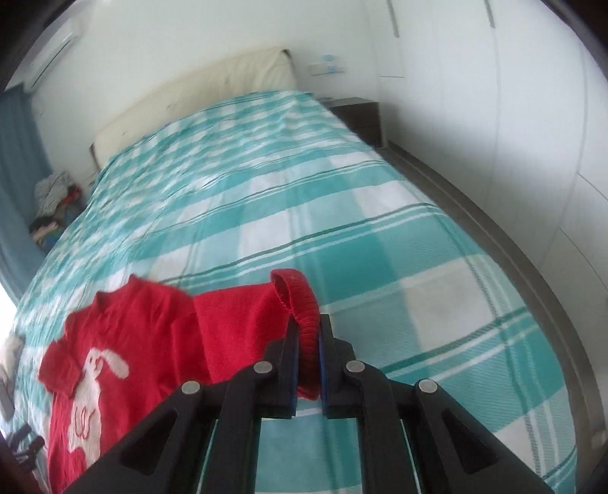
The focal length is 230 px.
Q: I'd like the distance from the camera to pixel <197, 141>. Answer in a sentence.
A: Pixel <197, 141> sits about 102 cm away.
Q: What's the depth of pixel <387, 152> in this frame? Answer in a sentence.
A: Pixel <387, 152> sits about 161 cm away.
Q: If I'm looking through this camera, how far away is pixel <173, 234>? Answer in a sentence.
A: The depth is 41 cm.
